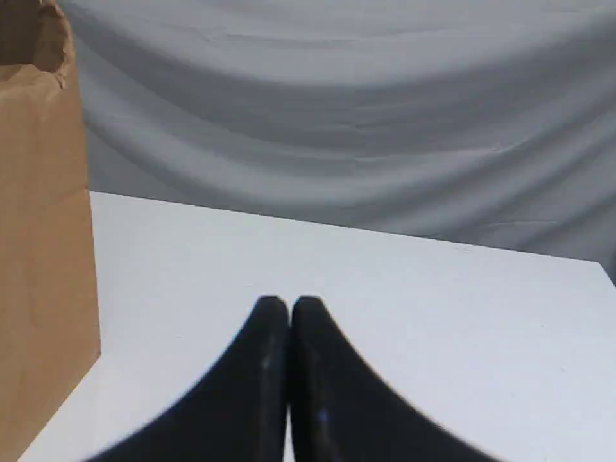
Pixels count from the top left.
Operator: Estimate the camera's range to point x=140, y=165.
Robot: 1.42 m
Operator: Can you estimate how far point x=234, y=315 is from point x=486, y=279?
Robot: 0.29 m
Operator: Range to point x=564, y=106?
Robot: 1.24 m
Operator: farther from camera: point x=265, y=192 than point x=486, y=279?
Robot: Yes
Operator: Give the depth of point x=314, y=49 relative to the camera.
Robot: 1.25 m
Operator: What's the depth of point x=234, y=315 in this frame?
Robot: 0.54 m
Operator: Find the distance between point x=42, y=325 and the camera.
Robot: 0.37 m
